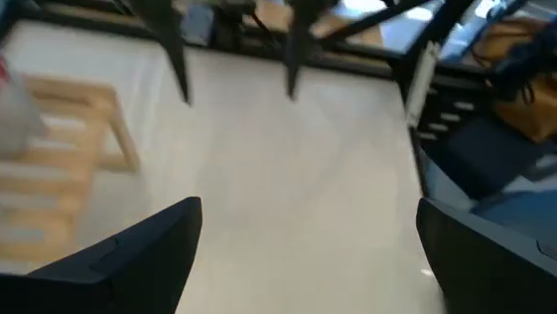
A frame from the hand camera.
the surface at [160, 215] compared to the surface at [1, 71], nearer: The surface at [160, 215]
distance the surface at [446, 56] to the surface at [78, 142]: 733 millimeters
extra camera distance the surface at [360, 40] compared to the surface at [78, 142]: 405 millimeters
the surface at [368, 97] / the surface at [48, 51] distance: 589 millimeters
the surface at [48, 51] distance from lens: 532 millimeters
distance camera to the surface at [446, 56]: 719 millimeters
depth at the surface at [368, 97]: 647 millimeters
